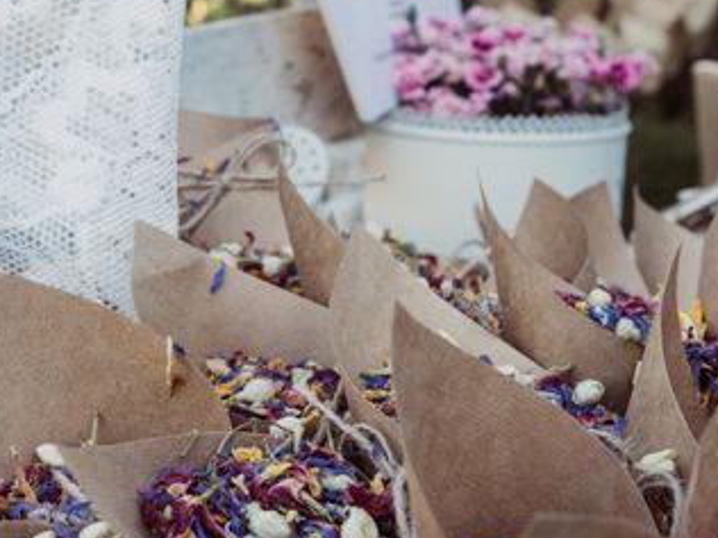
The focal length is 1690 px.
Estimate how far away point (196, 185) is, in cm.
63.3
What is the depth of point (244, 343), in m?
0.532
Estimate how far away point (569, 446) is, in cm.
43.7
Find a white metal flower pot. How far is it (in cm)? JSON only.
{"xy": [476, 157], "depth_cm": 80.7}
